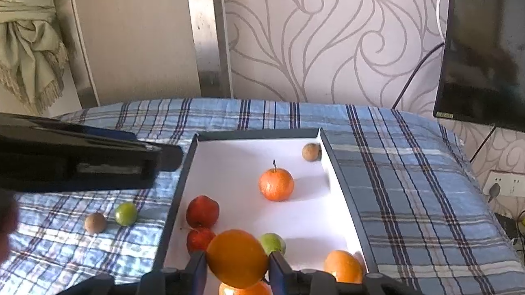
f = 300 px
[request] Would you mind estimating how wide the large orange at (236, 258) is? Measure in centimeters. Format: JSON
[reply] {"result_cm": 2.5}
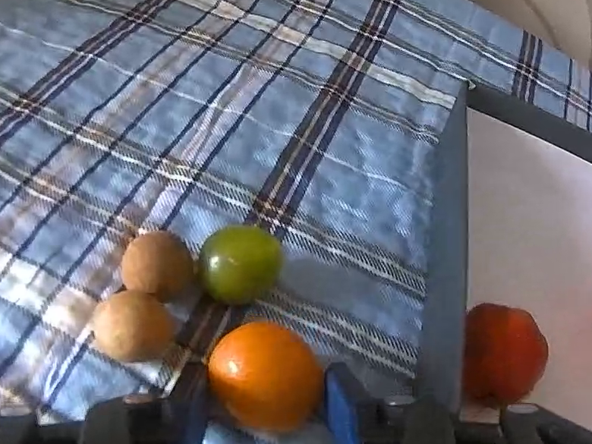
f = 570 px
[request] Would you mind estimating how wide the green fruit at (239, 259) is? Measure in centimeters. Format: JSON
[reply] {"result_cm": 2.6}
